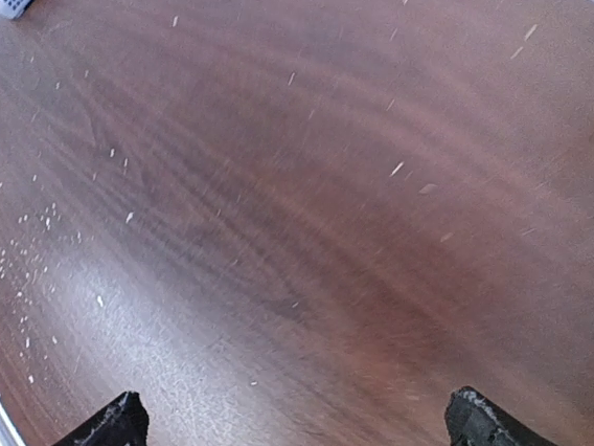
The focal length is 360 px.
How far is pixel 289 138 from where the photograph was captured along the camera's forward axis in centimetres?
24.1

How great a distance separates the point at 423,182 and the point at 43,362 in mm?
331

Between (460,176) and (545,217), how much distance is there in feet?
0.213

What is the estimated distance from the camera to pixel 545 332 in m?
0.174

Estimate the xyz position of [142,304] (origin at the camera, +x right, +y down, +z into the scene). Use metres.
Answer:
(-0.108, 0.057, 0.229)

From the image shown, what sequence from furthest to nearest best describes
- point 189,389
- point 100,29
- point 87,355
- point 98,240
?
point 100,29 > point 98,240 > point 87,355 > point 189,389

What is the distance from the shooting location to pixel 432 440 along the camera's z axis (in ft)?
0.563

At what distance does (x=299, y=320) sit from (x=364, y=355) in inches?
1.72

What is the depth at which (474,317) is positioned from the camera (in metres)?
0.187

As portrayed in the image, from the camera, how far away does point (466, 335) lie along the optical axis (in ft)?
0.607

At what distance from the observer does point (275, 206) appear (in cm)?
22.9

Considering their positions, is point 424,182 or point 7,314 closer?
point 424,182

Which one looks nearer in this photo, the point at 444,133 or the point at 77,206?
the point at 444,133

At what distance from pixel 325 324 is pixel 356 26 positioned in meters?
0.230

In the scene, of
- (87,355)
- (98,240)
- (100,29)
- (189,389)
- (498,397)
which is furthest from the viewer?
(100,29)

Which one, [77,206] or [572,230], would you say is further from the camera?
[77,206]

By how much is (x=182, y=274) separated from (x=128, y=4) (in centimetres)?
34.2

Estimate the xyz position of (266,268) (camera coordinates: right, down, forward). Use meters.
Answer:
(-0.019, 0.028, 0.219)

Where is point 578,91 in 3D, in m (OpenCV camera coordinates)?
(0.226, -0.106, 0.209)

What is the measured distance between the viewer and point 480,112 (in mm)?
220

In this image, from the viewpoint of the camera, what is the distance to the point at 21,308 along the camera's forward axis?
0.252 metres

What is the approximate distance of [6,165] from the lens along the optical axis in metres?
0.309
